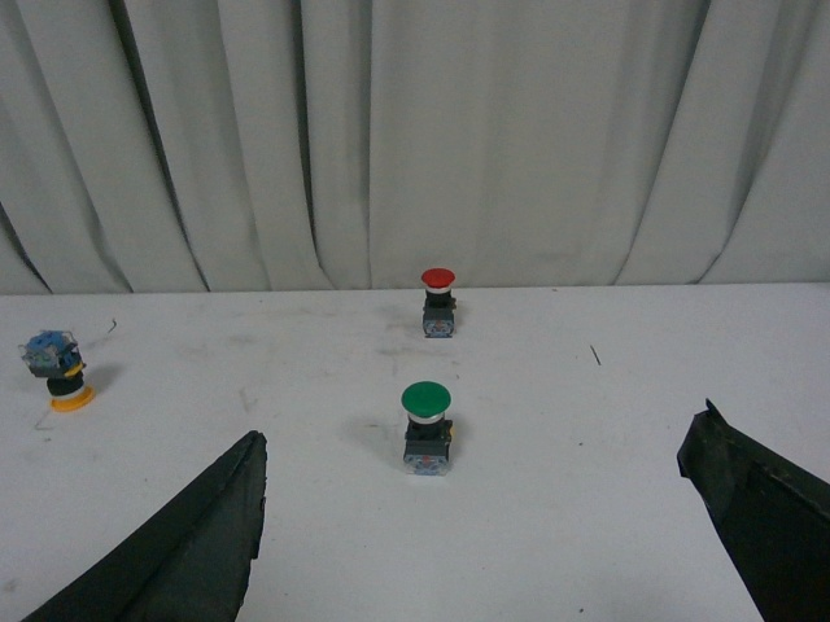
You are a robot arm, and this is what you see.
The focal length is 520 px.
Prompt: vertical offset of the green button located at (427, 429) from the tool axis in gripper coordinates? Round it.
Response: Move 21 cm down.

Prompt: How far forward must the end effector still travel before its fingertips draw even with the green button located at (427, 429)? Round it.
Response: Estimated 24 cm.

